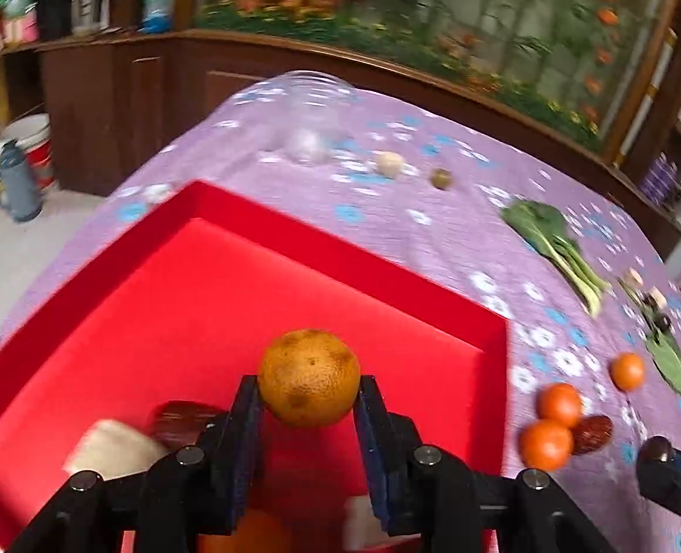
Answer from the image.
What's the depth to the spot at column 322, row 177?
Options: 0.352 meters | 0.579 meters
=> 0.352 meters
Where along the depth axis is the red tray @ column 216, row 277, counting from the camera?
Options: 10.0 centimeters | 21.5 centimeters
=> 21.5 centimeters
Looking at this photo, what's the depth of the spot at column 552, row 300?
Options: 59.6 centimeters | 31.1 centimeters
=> 31.1 centimeters
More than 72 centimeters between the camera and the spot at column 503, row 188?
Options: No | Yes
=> No
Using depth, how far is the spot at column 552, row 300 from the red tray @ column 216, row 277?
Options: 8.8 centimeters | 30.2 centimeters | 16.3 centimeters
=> 30.2 centimeters
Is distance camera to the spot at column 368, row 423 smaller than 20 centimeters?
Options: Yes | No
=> Yes
